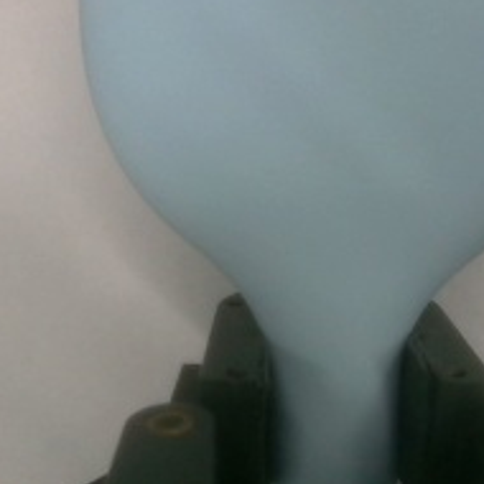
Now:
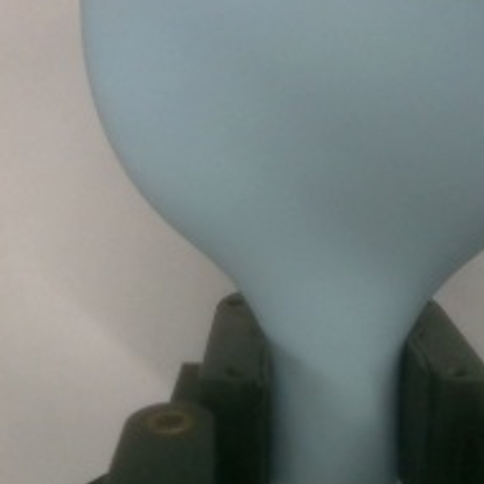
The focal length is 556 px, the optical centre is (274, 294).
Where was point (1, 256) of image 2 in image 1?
out of view
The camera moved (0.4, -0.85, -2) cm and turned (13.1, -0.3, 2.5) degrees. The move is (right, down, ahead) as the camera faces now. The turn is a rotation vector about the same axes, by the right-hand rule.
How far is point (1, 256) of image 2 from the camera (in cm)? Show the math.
Match in image 1: out of view, so can't triangulate
Depth ≈ 16.8 cm
